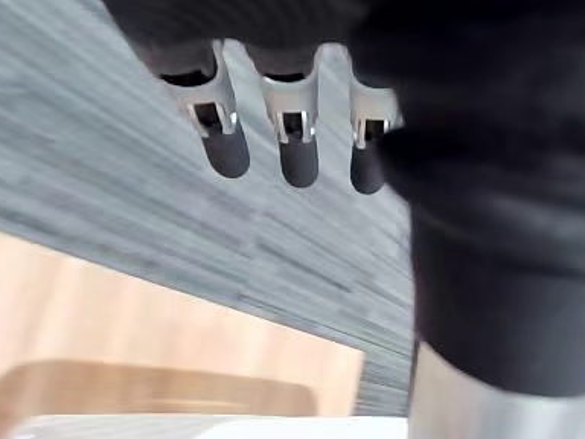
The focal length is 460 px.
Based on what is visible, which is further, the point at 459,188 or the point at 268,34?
the point at 268,34

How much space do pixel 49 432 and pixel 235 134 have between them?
142mm

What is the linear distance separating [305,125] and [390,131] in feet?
0.335

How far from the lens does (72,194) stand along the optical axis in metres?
0.672

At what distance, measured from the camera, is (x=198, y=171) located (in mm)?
810

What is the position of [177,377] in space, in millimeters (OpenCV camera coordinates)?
(-62, 86, 254)

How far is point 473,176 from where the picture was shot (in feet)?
0.164

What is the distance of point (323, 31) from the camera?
78 millimetres

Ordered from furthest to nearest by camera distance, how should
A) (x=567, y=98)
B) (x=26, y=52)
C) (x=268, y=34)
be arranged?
(x=26, y=52)
(x=268, y=34)
(x=567, y=98)

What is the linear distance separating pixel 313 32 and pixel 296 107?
0.072 m

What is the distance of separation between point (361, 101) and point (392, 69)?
96mm

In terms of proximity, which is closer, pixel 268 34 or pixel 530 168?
pixel 530 168

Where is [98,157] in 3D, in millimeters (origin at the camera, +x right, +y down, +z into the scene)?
(-266, -83, 696)

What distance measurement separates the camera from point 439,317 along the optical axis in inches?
2.36

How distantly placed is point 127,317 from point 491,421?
206 mm

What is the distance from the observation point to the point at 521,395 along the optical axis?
58mm

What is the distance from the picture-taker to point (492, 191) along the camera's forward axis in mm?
49

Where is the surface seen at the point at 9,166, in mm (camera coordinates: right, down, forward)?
(-337, -60, 618)

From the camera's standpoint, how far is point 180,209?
0.789 m

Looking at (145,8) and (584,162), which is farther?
(145,8)

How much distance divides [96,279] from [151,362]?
0.171 ft

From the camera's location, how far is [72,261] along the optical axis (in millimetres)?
219

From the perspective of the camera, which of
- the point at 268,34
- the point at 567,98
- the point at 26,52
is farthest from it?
the point at 26,52
